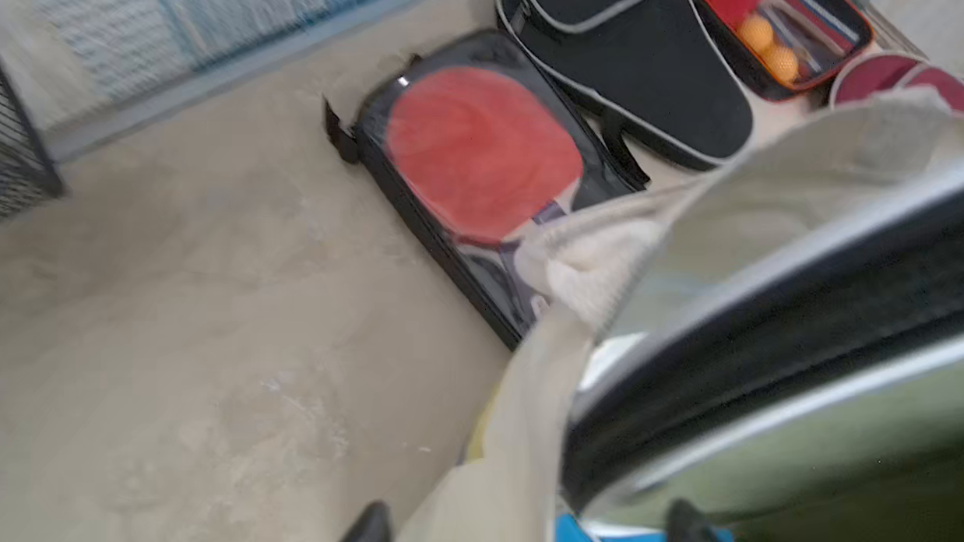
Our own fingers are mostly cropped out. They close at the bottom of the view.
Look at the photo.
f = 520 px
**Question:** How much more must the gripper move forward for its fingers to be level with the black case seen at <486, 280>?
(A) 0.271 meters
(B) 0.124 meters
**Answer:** A

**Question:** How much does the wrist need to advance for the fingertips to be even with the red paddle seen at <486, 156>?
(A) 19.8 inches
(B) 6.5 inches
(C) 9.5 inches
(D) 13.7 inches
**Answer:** D

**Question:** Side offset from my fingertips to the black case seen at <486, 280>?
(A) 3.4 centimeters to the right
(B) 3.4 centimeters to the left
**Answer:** B

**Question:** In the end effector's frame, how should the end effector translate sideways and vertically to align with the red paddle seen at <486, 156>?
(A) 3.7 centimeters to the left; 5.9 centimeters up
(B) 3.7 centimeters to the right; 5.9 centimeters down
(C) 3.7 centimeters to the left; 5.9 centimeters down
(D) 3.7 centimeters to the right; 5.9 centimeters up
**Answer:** C

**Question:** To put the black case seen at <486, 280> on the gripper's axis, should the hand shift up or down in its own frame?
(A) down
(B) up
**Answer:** A

